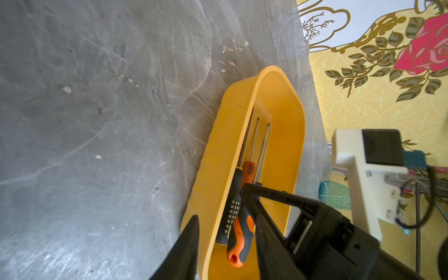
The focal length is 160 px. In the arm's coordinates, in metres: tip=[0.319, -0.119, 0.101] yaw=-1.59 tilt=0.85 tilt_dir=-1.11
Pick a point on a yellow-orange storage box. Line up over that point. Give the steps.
Yellow-orange storage box: pixel (213, 169)
Spot straight below the gripper: (158, 179)
Offset right in the picture: about 0.044 m
Offset up in the picture: about 0.009 m
Picture right, in the arm's axes = (cos(yaw), sin(yaw)) = (cos(-1.59), sin(-1.59)) = (-0.019, -1.000)
Picture up, in the arm's axes = (-sin(yaw), cos(yaw)) = (1.000, -0.019)
Move = offset right * picture right + offset up * picture up = 0.044 * (-0.019, -1.000) + 0.009 * (1.000, -0.019) = (0.008, -0.044) m
Target = tip + move = (0.319, -0.119) + (0.008, -0.044) = (0.327, -0.163) m
Length of the move = sqrt(0.008^2 + (-0.044)^2) = 0.045 m
Lined up before the move (within 0.02 m)? 0.045 >= 0.02, so no
